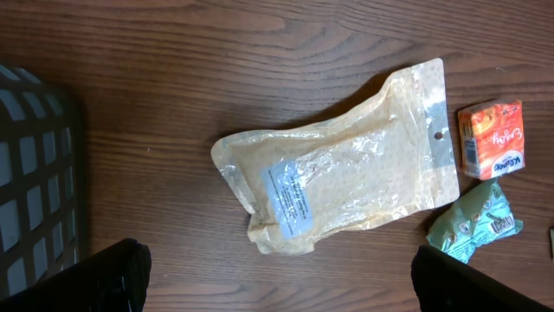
The forward offset of the small orange packet near (491,120) from the gripper's fingertips along the tool axis is 195mm.
The teal packet near (478,221) sits 294mm from the gripper's fingertips.
To center on the small orange packet near (491,120), the arm must translate right.
